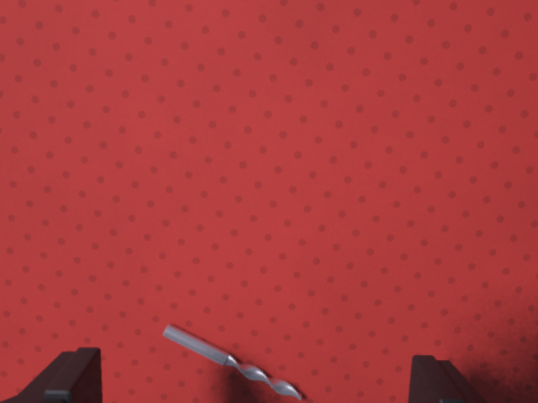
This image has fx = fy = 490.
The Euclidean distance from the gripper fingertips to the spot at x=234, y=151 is 8.5 cm.
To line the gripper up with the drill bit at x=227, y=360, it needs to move 1.2 cm to the left.
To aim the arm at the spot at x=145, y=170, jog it 4.1 cm to the left and 5.1 cm up.
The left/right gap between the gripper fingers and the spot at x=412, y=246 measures 5.7 cm to the right.
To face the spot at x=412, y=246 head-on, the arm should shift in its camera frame up.
